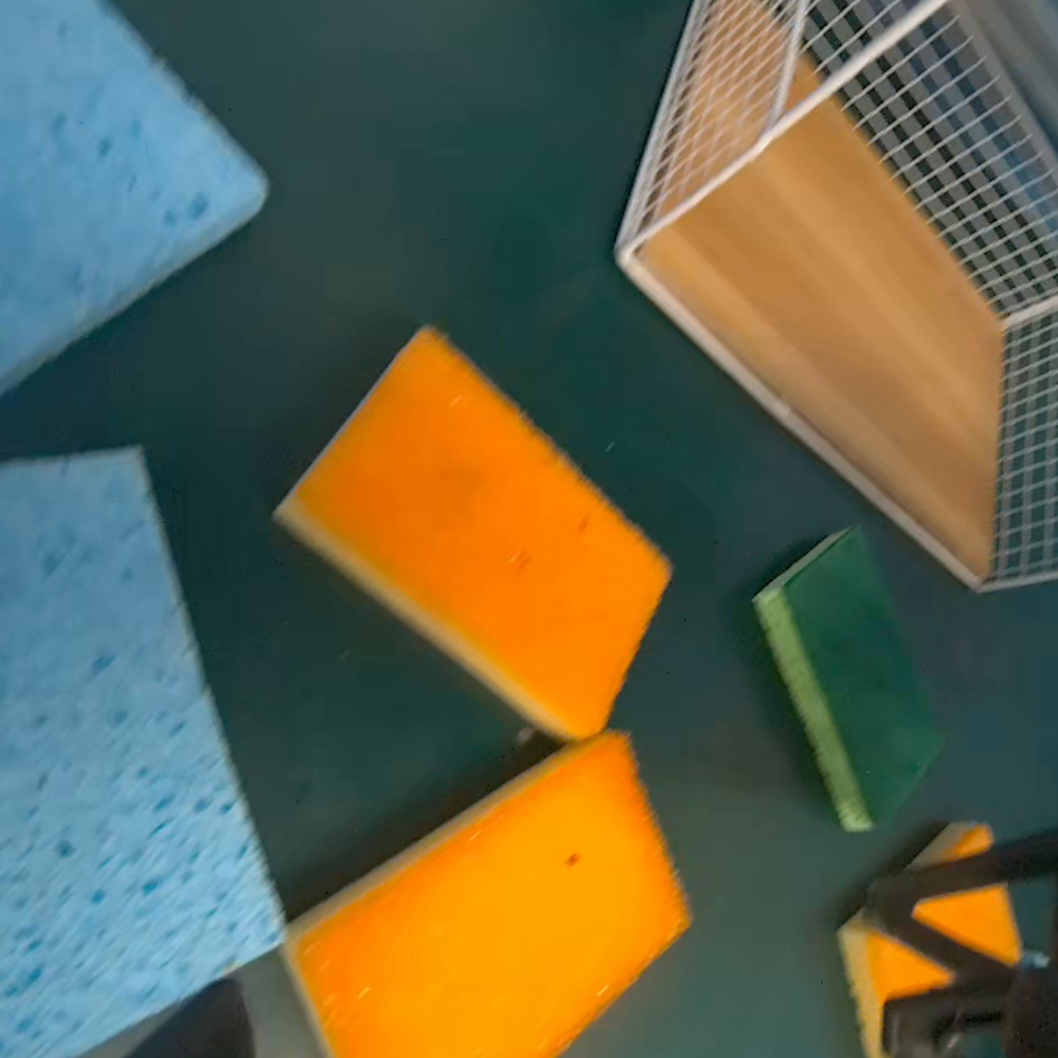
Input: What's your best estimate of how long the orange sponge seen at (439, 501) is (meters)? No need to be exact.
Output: 0.11 m
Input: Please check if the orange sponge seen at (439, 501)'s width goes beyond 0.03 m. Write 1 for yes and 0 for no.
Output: 1
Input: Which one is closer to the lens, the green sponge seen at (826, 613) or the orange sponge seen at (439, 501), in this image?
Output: The orange sponge
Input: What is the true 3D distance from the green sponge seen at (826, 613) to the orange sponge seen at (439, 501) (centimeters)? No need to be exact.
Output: 18 cm
